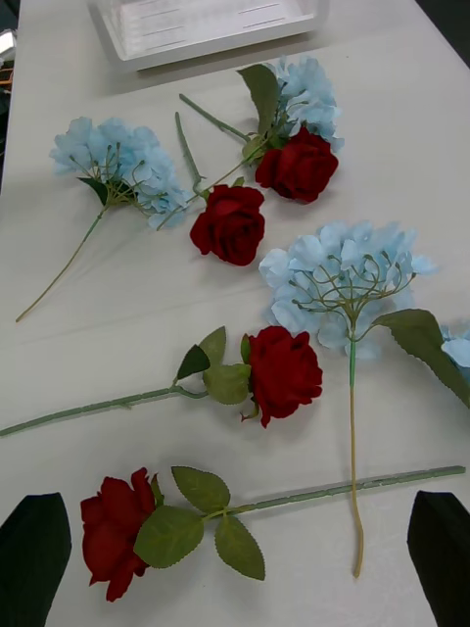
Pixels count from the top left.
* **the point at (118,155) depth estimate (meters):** 0.440
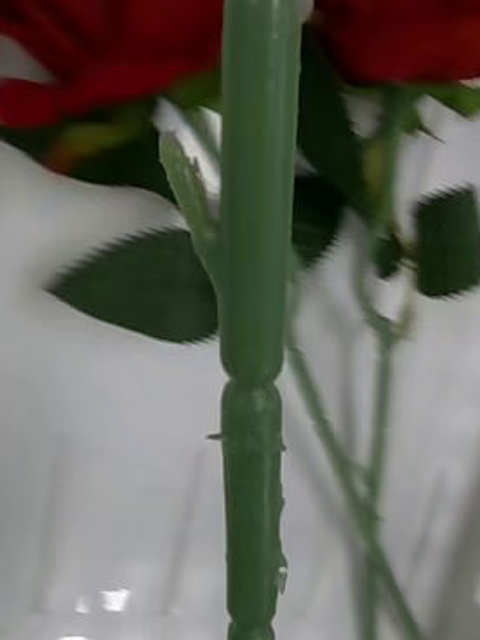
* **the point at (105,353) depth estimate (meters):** 0.237
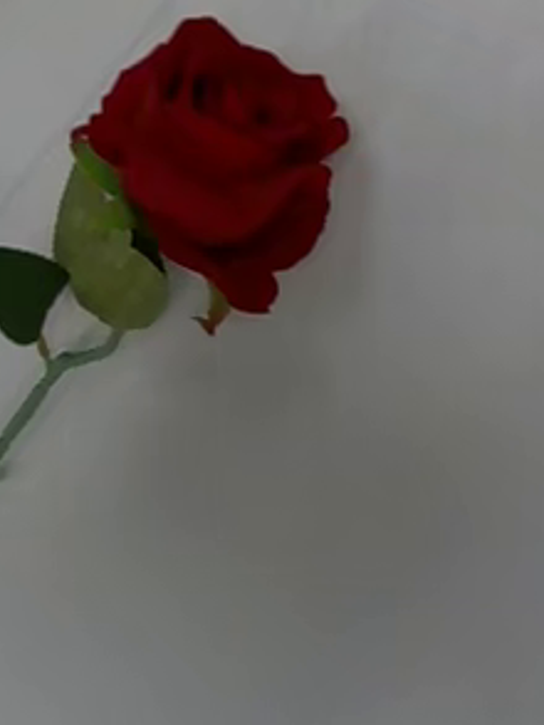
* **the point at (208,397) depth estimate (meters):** 0.354
